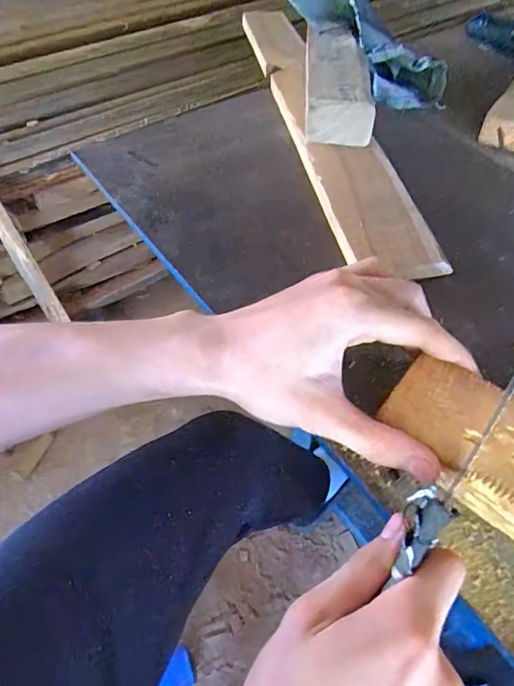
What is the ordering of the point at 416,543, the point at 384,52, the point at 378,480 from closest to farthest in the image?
the point at 416,543, the point at 378,480, the point at 384,52

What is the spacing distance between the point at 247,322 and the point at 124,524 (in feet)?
0.90

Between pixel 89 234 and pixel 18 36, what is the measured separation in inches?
21.16

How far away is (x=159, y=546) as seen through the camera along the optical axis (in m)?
0.43

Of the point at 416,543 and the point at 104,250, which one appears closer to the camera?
the point at 416,543

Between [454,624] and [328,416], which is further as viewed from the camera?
[454,624]

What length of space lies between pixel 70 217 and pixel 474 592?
124.5 cm

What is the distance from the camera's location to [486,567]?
0.23 meters

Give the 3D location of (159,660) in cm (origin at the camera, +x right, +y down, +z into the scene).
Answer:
(-8.1, 26.1, 39.1)

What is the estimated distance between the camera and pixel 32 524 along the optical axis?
0.42 metres

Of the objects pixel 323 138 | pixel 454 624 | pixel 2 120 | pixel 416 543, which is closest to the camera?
pixel 416 543

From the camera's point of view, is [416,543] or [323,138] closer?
[416,543]

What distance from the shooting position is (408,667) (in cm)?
17.3

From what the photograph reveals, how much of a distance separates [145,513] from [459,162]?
45.9cm

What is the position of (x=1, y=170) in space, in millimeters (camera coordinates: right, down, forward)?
(-615, -415, 1141)

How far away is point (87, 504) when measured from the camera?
17.10 inches

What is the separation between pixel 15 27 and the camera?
122.0 cm

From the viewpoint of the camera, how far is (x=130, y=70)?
1267 millimetres

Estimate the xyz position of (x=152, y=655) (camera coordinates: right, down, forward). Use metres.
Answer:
(-0.086, 0.259, 0.393)

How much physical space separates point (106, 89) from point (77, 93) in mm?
76

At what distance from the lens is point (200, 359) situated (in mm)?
257

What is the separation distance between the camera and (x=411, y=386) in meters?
0.24

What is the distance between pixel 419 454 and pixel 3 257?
4.287 feet
